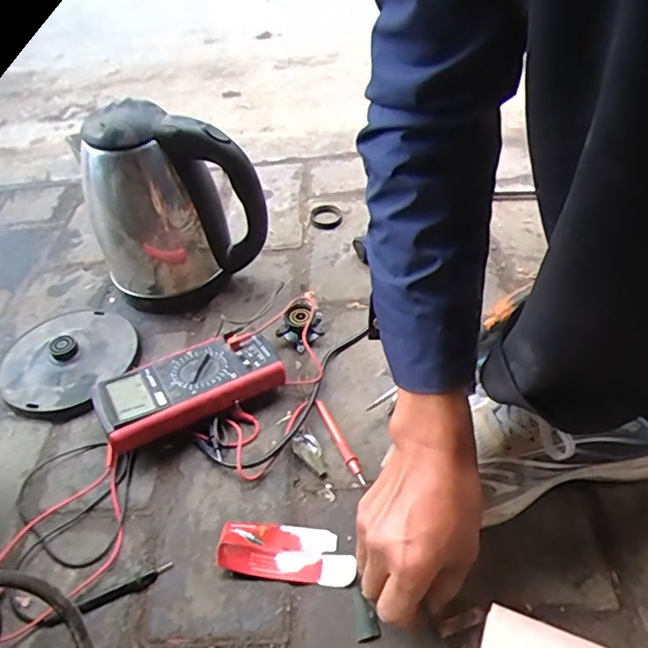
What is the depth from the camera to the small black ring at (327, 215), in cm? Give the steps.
Edge pixels: (309, 217), (342, 217)
True size parallel to the image plane ≈ 4.6 cm
Size in pixels = 342 - 309 = 33 px
Focal length ≈ 560 px
Distance from the camera = focal length × true size / size in pixels = 560 × 4.6 / 33 = 78.1 cm
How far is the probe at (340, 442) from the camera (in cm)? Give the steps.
Edge pixels: (315, 400), (365, 485)
True size parallel to the image plane ≈ 9.4 cm
Size in pixels = √((365 - 315)² + (485 - 400)²) = 99 px
Distance from the camera = focal length × true size / size in pixels = 560 × 9.4 / 99 = 53.2 cm
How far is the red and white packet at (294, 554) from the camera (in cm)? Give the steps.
Edge pixels: (217, 544), (356, 562)
True size parallel to the image plane ≈ 11.4 cm
Size in pixels = √((356 - 217)² + (562 - 544)²) = 140 px
Distance from the camera = focal length × true size / size in pixels = 560 × 11.4 / 140 = 45.6 cm
